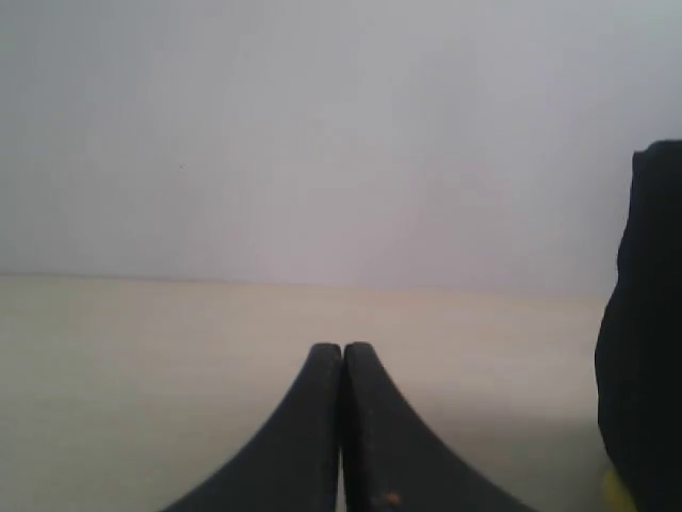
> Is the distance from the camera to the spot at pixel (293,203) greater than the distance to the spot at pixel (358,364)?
Yes.
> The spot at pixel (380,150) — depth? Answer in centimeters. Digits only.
67
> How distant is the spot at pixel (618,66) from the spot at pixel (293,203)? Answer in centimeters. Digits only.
43
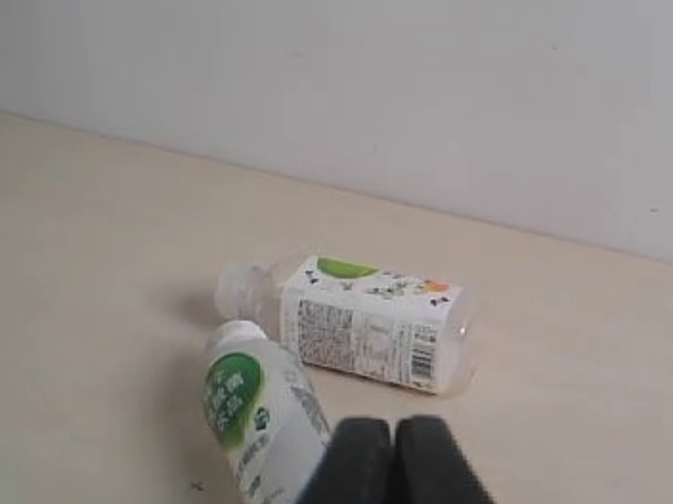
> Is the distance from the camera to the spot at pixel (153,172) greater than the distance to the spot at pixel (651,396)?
Yes.
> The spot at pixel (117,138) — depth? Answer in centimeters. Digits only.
102
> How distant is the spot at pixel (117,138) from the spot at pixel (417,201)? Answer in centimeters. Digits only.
35
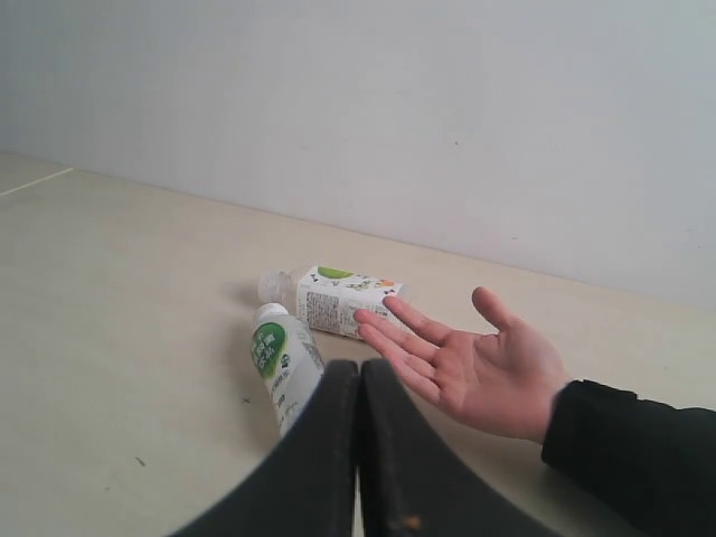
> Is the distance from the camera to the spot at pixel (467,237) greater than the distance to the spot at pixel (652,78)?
Yes.
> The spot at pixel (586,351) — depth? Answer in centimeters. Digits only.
63
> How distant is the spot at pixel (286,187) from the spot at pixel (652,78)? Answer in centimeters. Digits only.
54
